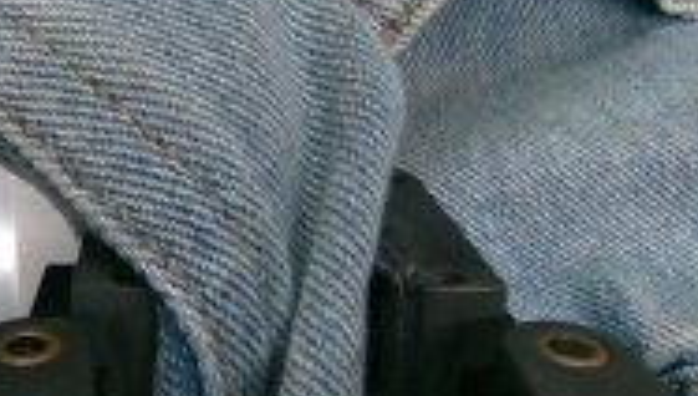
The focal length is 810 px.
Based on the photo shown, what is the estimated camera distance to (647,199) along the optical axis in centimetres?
10.1

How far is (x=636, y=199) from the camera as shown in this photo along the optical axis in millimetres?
102

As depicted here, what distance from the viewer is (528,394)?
0.070m

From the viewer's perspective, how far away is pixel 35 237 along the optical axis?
0.161 m

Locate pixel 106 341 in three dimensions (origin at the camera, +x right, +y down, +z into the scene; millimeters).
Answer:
(-23, 14, 74)

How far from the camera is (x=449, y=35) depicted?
0.374 feet

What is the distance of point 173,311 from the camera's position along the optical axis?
0.251ft

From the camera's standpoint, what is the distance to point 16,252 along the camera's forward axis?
0.159m

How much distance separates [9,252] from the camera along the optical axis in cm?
15.8

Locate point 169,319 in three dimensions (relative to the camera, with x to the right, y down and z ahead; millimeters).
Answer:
(-17, 12, 77)

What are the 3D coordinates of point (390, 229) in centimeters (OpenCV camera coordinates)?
(0.4, 0.3, 8.9)

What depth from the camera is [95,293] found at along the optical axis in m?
0.075
